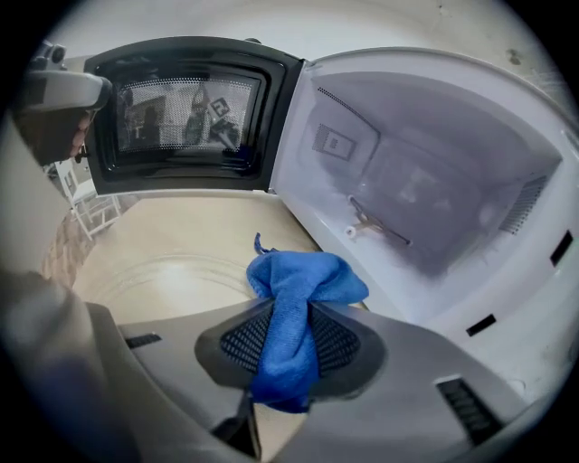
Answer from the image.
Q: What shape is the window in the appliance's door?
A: It is roughly rectangular.
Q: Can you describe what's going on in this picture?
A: A gripper is holding a blue cloth in front of an open microwave with a white interior. The microwave's dark door is swung out to the left over a pale tabletop, and a white chair can be seen in the background.
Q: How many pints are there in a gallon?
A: Eight pints
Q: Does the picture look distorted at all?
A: Yes, it has a strong wide-angle, fisheye look with dark corners.
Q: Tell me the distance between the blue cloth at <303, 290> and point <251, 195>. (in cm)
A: 21.7cm
